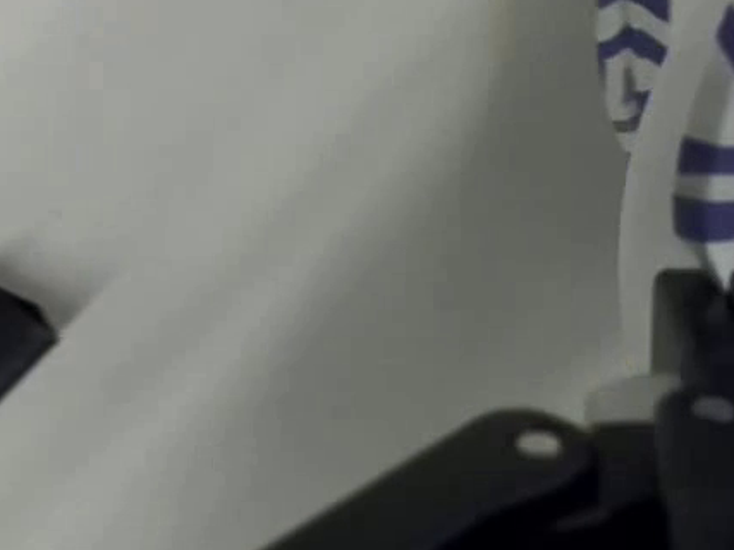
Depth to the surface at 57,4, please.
9 in
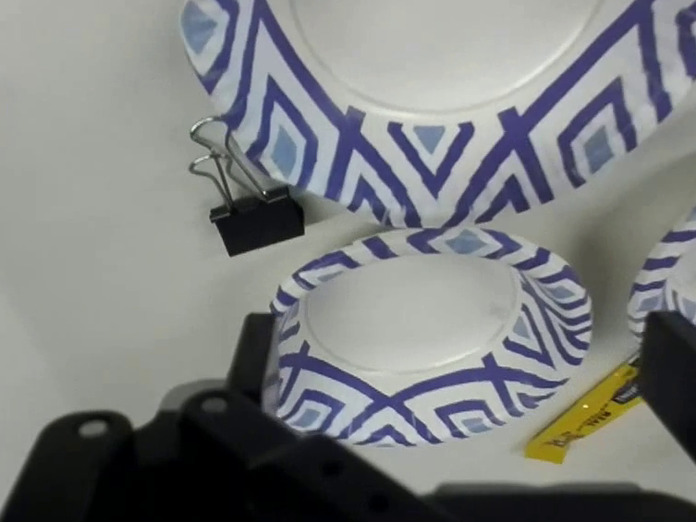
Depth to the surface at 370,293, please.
12 in
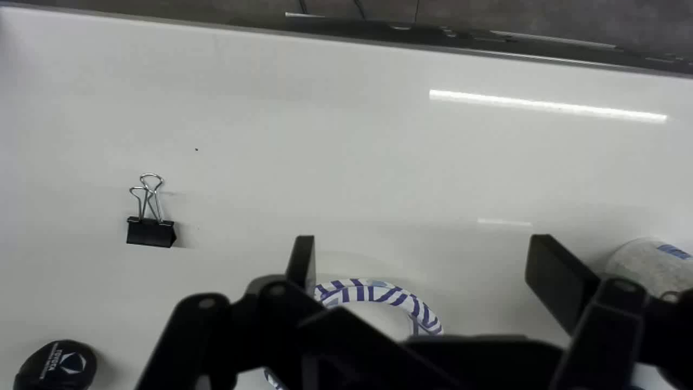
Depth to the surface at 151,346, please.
14 in
